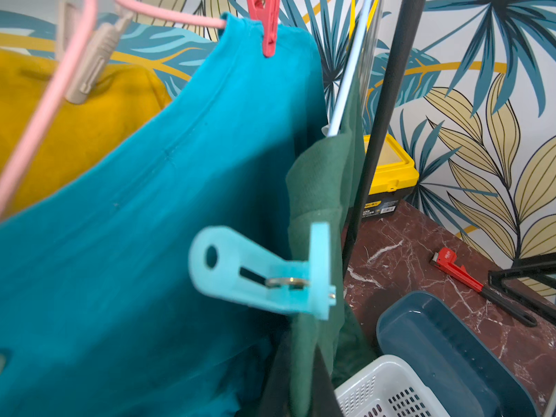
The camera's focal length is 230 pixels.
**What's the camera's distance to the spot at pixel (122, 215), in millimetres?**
around 124 mm

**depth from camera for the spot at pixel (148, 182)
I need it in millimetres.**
around 130 mm

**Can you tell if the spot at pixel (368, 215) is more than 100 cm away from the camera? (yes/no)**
no

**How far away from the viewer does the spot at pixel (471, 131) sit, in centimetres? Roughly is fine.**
around 50 cm

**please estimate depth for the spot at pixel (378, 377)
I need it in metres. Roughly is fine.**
around 0.35 m

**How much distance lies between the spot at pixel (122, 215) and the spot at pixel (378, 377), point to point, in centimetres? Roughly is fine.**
around 41 cm

